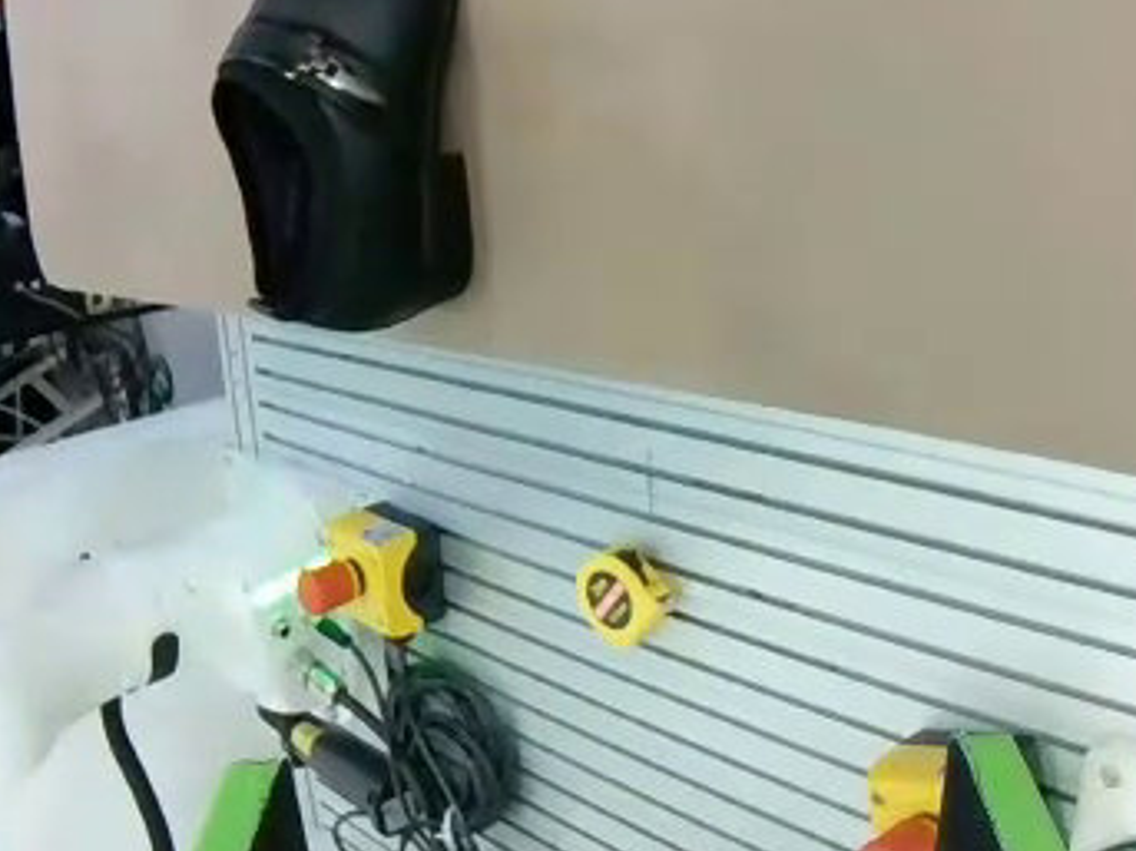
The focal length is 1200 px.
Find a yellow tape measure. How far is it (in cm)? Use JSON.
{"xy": [627, 591], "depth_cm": 73.7}
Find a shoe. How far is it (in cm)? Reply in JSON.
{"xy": [332, 74], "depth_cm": 49.9}
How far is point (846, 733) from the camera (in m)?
0.664
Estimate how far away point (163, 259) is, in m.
0.806
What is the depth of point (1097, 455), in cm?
37.6
